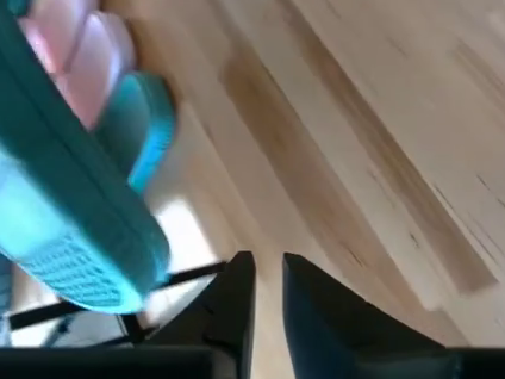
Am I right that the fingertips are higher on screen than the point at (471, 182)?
No.
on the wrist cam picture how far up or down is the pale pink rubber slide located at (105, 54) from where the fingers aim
Jog 6.7 cm up.
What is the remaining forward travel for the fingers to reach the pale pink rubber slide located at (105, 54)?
Looks like 33.3 cm.
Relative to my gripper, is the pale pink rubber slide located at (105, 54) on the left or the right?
The answer is left.
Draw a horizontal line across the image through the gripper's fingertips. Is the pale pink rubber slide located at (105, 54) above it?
Yes.
